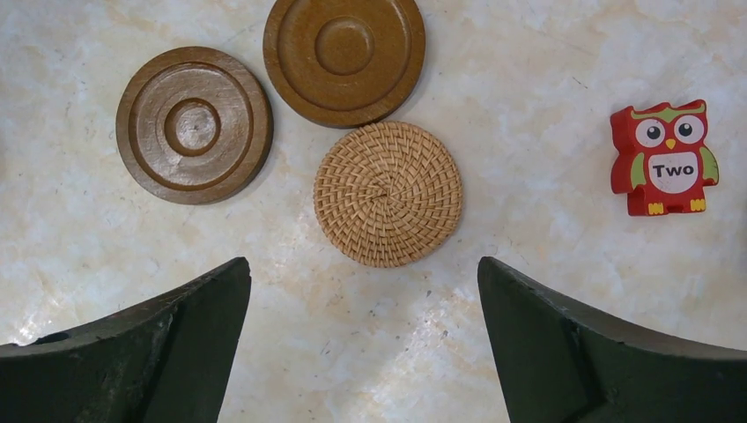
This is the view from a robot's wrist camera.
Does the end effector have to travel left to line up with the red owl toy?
no

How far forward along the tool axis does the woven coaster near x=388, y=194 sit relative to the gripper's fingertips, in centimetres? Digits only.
9.6

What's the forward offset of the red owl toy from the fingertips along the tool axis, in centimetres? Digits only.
9.6

